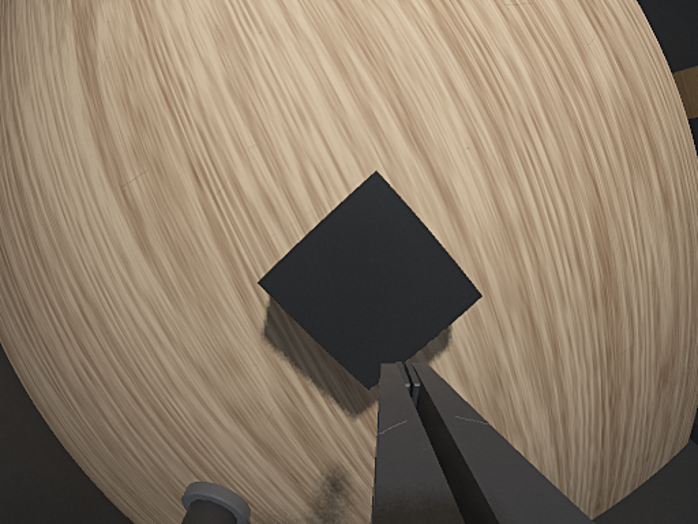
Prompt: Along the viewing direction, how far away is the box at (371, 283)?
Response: ~201mm

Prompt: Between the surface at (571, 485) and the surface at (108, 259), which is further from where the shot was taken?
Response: The surface at (571, 485)

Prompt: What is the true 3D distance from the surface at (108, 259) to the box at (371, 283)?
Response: ~252mm

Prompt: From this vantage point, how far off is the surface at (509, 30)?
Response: ~214mm

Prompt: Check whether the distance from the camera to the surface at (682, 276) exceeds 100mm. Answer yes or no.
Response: Yes

